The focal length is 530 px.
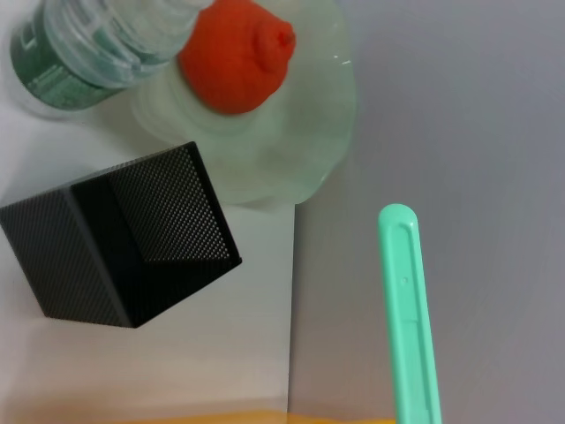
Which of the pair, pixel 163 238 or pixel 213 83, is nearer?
pixel 163 238

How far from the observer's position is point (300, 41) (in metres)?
0.45

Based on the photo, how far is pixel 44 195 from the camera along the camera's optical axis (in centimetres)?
24.9

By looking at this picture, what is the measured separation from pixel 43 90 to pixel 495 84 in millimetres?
286

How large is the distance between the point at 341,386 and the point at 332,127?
0.21 meters

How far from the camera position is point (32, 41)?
271mm

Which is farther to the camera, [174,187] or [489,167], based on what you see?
[489,167]

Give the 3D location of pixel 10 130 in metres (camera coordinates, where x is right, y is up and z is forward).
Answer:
(-0.163, 0.049, 0.317)

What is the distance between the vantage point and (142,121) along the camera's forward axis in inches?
14.70

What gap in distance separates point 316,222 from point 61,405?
0.24m

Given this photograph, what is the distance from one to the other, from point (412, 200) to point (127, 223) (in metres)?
0.21

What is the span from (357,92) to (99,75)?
249 millimetres

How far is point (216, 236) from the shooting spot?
29.0 cm

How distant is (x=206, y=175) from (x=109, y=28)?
8.2 centimetres

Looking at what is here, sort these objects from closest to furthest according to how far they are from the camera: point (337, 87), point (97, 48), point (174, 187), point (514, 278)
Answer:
point (97, 48)
point (174, 187)
point (514, 278)
point (337, 87)

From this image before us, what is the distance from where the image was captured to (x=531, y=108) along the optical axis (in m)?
0.35

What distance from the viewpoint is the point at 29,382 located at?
313 millimetres

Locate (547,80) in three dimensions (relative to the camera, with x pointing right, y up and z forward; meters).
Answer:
(0.165, 0.084, 0.344)

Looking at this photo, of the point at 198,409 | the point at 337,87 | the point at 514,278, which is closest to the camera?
the point at 514,278

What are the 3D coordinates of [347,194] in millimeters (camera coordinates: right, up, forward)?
(50, 16, 450)

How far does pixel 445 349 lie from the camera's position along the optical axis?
368 mm

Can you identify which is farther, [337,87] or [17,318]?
[337,87]

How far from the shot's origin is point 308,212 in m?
0.48
